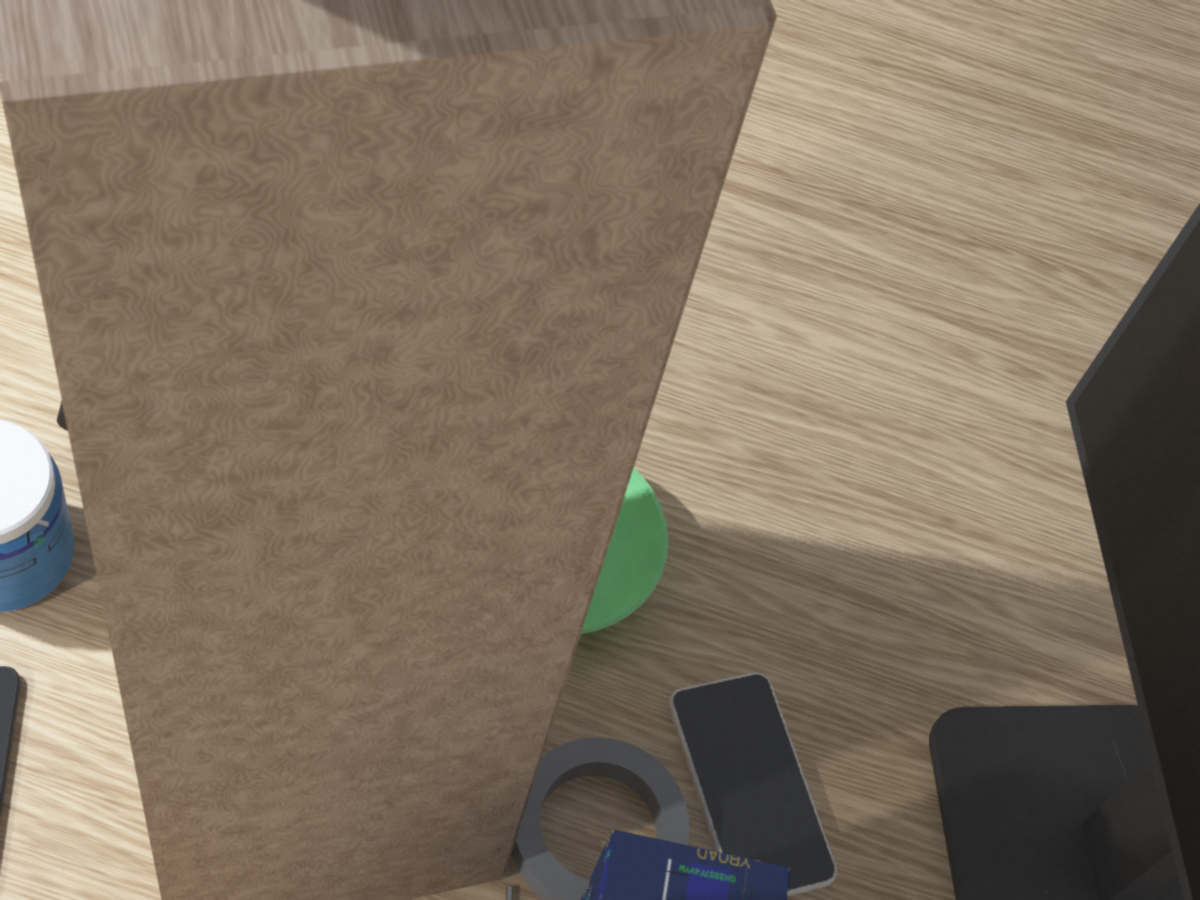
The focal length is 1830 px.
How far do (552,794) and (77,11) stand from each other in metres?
0.768

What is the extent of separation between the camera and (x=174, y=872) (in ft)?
3.099

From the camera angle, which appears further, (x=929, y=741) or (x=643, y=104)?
(x=929, y=741)

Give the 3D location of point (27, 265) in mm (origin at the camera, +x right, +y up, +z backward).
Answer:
(-405, 130, -1290)

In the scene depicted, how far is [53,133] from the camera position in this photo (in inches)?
17.79

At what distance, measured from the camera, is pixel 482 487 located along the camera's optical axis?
67.1 cm

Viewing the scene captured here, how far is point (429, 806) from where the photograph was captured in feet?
3.153

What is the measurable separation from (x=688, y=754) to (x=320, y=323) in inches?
26.32

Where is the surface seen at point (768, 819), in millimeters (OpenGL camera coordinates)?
(106, -232, -1148)

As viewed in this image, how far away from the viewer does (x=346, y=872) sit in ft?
3.347

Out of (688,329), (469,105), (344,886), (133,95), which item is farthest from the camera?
(688,329)

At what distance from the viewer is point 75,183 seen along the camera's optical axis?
0.470 m

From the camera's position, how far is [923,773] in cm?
118.9

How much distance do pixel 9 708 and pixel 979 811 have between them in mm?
611

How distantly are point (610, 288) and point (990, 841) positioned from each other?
0.699 m

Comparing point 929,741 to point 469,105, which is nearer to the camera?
point 469,105

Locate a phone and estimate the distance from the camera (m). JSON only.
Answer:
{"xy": [751, 778], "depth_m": 1.161}

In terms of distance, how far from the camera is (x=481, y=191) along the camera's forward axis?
1.698 ft
